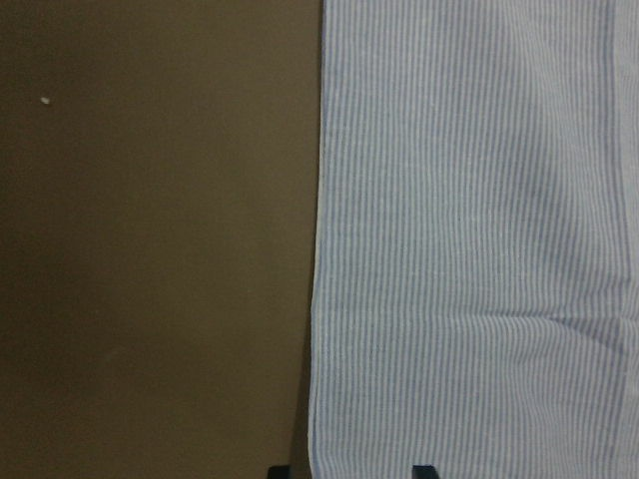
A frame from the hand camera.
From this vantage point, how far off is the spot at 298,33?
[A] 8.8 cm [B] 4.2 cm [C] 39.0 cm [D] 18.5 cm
D
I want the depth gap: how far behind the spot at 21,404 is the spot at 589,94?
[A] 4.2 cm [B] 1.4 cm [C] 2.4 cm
A
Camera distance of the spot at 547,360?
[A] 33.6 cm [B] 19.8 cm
B
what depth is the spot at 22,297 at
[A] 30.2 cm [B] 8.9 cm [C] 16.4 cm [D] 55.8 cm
C
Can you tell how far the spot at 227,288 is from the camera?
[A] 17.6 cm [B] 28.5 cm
A
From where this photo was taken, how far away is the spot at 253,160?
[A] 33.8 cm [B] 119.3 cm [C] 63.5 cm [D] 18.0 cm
D
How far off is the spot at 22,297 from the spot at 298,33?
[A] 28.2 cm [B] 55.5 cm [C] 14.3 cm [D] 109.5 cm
C
